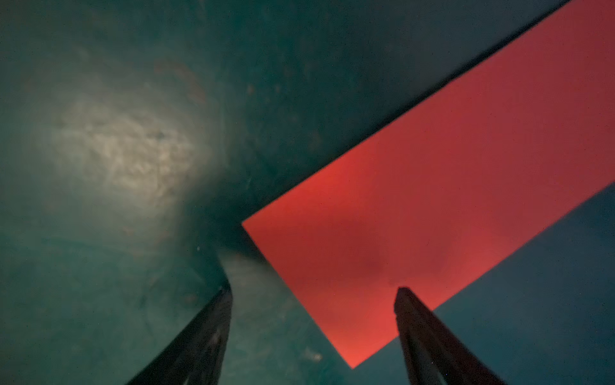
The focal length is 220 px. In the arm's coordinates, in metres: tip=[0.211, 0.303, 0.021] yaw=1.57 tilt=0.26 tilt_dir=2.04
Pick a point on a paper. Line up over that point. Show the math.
Paper: at (432, 183)
Where the gripper would land: (303, 291)
Offset right in the image ≈ 0.060 m
Offset up in the image ≈ 0.045 m
Image right, in the arm's axes = (cos(yaw), sin(yaw)) = (cos(1.57), sin(1.57)) = (0.001, 1.000)
Image up, in the arm's axes = (-sin(yaw), cos(yaw)) = (-1.000, 0.001)
Move = offset right × image right + offset up × image up = 0.060 × (0.001, 1.000) + 0.045 × (-1.000, 0.001) = (-0.045, 0.060) m
Goal = tip + move = (0.211, 0.303) + (-0.045, 0.060) = (0.166, 0.363) m
Distance to move = √((-0.045)² + 0.060²) = 0.075 m
Lined up before the move (within 0.02 m)? 0.075 ≥ 0.02, so no
